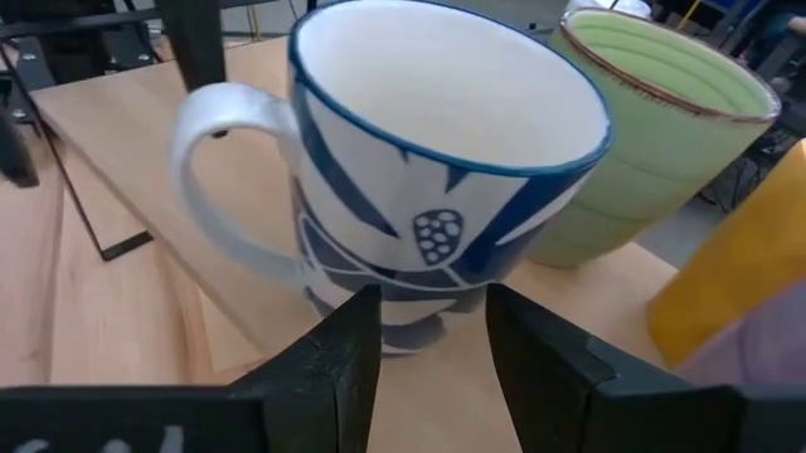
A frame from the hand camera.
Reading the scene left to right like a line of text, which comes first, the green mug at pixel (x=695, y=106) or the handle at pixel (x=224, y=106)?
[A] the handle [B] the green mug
[A]

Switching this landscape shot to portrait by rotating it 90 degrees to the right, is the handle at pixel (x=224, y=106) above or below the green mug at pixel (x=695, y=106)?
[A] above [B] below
[A]

